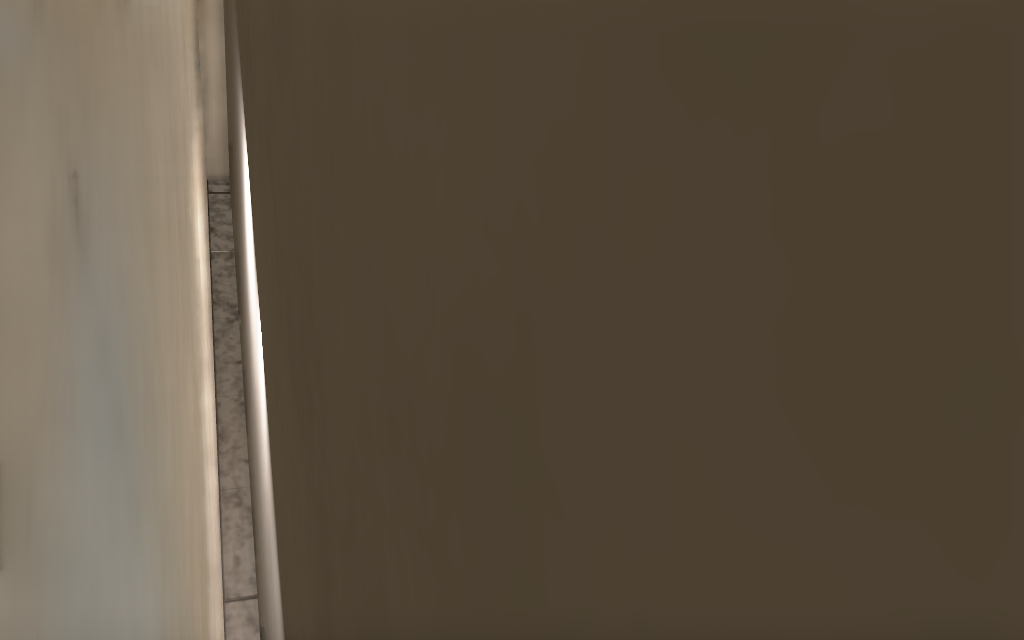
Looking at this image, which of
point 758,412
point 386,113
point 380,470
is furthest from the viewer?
point 380,470

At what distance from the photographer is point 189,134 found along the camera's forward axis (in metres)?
1.424

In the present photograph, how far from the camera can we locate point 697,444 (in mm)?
123

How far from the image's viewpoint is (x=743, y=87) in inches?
4.27

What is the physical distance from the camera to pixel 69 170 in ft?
0.754

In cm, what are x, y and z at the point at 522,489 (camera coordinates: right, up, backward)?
(0.2, -3.9, -19.8)

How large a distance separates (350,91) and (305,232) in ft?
0.856

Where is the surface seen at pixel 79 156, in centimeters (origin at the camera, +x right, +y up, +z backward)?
(-12.4, 4.7, -24.8)

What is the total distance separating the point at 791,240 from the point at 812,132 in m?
0.013

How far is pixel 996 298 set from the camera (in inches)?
2.94

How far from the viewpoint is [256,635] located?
2557mm

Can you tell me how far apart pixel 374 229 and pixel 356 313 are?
0.238 ft

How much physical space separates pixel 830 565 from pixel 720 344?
0.032 metres

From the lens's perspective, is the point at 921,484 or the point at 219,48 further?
the point at 219,48

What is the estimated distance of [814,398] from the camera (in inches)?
3.87

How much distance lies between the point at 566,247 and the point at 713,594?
0.234ft

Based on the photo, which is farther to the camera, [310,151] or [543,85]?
[310,151]

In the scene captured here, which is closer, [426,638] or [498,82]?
[498,82]

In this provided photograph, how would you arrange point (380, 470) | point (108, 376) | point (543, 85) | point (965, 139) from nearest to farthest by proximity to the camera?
point (965, 139), point (543, 85), point (108, 376), point (380, 470)

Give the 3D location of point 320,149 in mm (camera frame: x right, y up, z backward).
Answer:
(-120, 107, -541)

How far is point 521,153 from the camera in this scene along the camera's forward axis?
0.188 m

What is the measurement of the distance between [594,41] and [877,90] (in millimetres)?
71

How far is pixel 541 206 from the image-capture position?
7.00 inches
